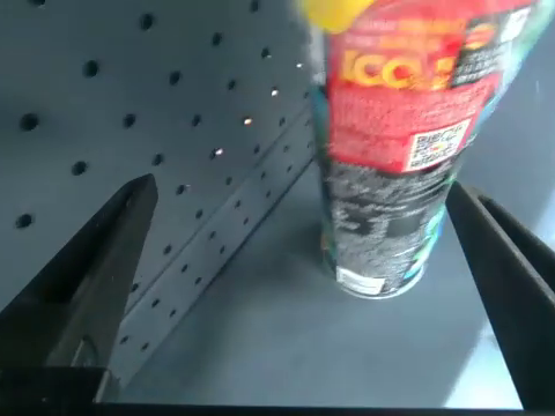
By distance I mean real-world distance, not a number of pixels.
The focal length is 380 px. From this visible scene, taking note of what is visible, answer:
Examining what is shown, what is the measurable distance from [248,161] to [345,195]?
83 mm

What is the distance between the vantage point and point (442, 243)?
0.25 meters

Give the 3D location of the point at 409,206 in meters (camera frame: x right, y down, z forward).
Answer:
(0.051, -0.001, 0.146)

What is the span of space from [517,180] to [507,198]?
0.02 metres

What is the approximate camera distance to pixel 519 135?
291 mm

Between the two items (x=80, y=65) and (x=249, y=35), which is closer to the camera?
(x=80, y=65)

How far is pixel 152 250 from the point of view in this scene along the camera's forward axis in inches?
7.25

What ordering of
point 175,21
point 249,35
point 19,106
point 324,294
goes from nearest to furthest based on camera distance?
point 19,106, point 175,21, point 249,35, point 324,294

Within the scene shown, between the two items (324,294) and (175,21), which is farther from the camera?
(324,294)

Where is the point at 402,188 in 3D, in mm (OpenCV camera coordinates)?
(45, -7, 137)

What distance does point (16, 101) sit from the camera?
103 millimetres

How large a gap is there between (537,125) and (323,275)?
210 mm

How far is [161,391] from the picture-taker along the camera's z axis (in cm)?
21.5

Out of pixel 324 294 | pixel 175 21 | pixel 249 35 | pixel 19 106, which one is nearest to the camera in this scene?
pixel 19 106

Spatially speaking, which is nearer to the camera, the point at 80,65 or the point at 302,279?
the point at 80,65

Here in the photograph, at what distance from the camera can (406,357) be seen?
0.692 feet

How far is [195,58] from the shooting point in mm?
150

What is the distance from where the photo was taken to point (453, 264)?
23.9 centimetres

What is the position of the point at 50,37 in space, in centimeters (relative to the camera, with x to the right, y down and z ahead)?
(-6.3, -4.7, 10.3)

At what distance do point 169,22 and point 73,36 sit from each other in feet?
0.12

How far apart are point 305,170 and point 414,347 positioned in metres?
0.14

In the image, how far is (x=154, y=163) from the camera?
0.16 metres

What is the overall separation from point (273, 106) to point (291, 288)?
0.11 m
